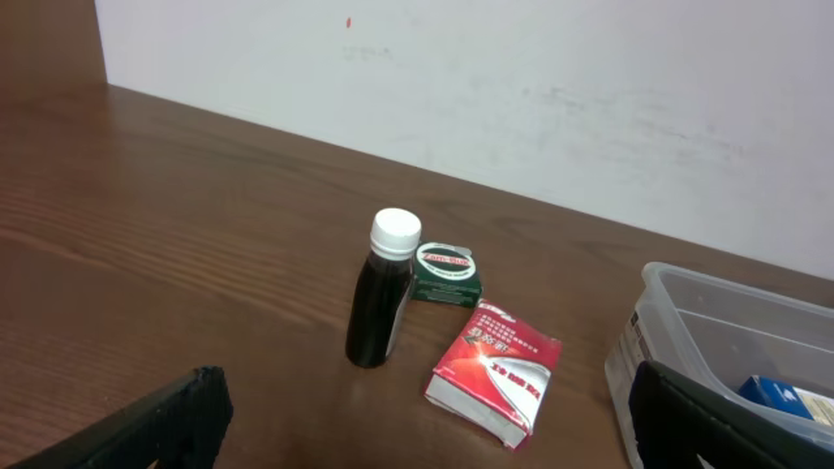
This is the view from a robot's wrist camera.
Q1. With the camera at the origin and axes x right, y down, z forward, what are the coordinates of the bottle in centimetres?
A1. [-2.1, 2.5, 26.2]

